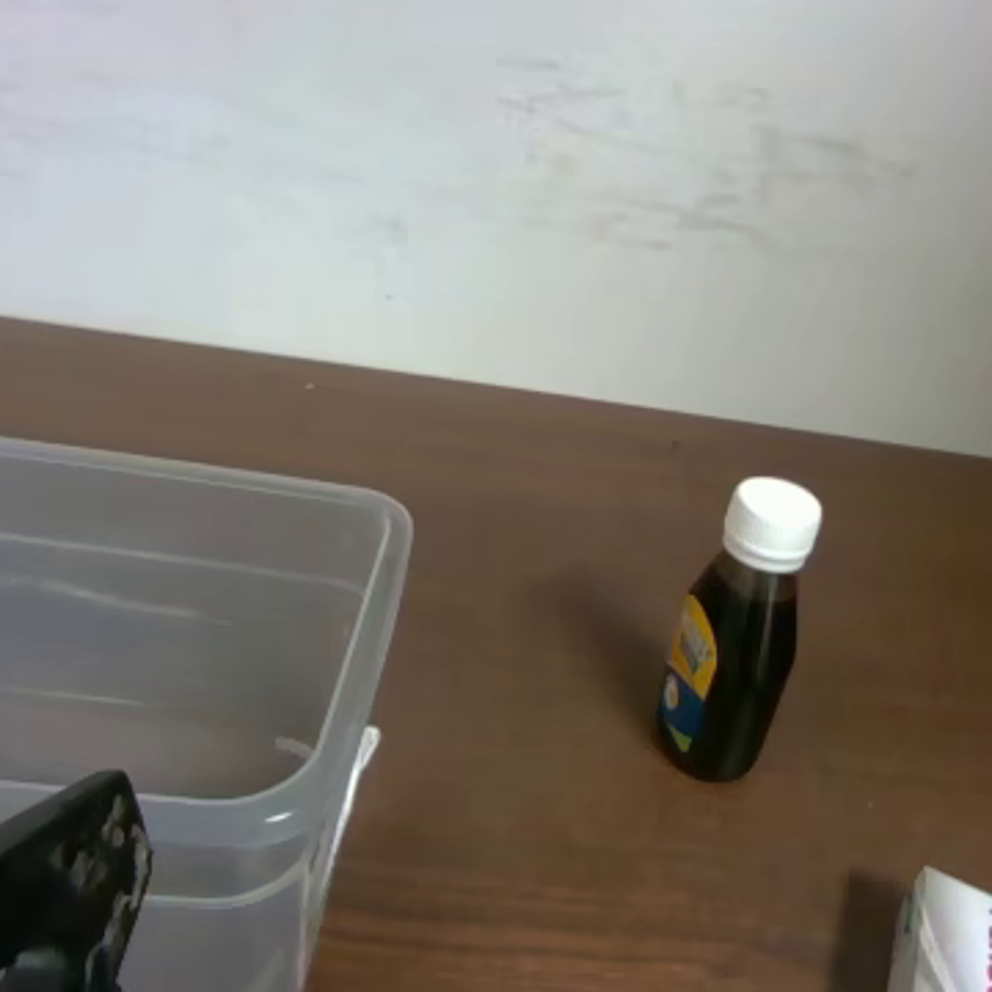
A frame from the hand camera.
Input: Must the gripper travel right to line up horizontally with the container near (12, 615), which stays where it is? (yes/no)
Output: no
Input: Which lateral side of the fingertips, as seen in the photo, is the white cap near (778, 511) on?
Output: right
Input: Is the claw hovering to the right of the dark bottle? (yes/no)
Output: no
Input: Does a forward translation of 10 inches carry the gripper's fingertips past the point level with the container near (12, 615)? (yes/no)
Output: yes
